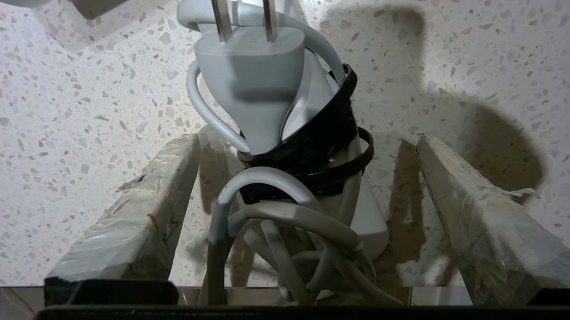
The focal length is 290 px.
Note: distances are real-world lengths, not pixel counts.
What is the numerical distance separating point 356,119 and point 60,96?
14.7 centimetres

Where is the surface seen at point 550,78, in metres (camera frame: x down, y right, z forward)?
(-0.039, 0.124, 0.134)

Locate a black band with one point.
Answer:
(321,155)

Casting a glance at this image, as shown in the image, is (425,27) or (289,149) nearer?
(289,149)

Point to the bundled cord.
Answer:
(285, 230)

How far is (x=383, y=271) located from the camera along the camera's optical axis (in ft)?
0.530

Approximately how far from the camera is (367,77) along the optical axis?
0.442 feet

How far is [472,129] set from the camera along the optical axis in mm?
141

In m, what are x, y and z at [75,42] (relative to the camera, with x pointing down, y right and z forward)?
(-0.056, -0.100, 0.135)

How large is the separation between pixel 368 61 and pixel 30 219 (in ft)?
0.652

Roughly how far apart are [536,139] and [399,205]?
0.243 feet

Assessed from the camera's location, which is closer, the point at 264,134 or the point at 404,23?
the point at 264,134

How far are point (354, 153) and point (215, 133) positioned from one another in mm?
72

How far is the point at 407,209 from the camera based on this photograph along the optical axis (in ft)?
0.502

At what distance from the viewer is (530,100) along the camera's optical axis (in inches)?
5.38

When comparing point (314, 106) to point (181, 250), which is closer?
point (314, 106)

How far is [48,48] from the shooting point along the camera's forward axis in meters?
0.136

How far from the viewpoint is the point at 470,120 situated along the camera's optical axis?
0.460 ft

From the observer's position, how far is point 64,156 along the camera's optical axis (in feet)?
0.492
